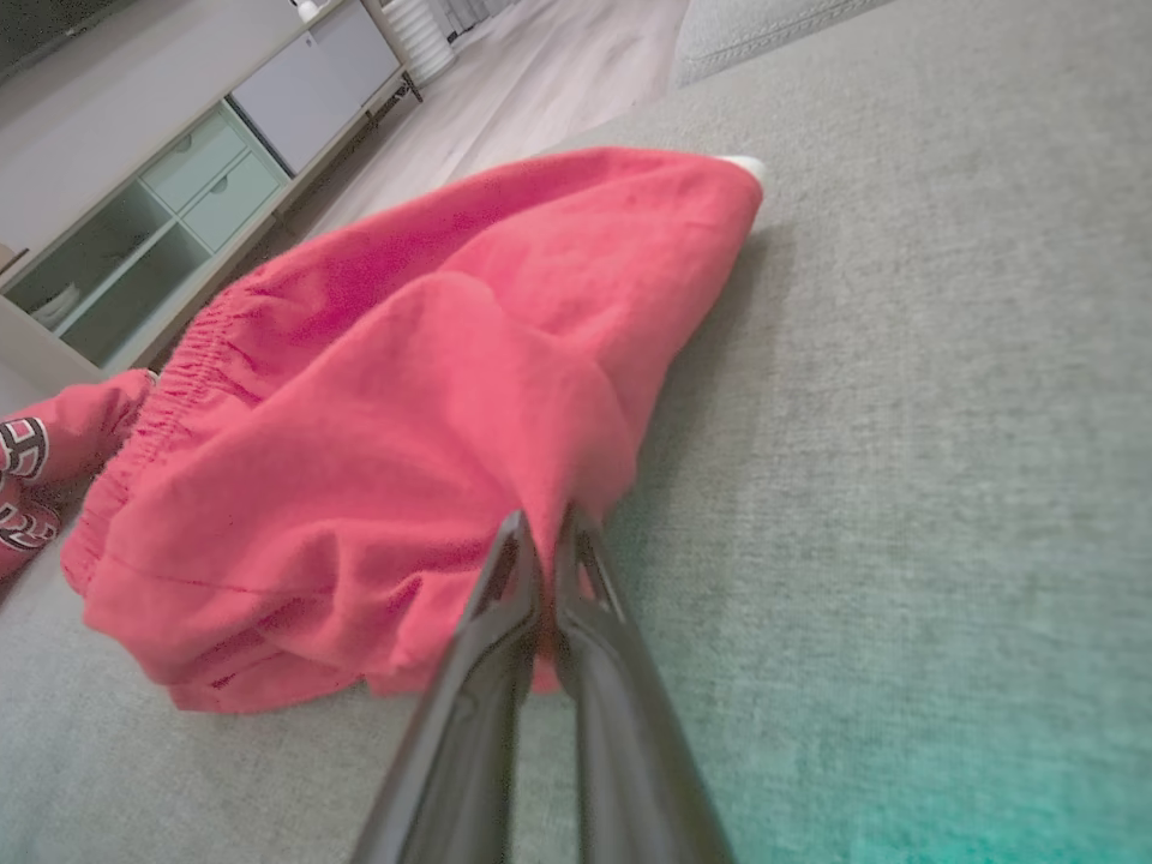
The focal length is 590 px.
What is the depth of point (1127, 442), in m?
0.09
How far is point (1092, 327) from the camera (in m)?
0.10
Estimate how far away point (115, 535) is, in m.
0.12
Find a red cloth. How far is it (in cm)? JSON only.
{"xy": [409, 385], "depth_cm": 11.4}
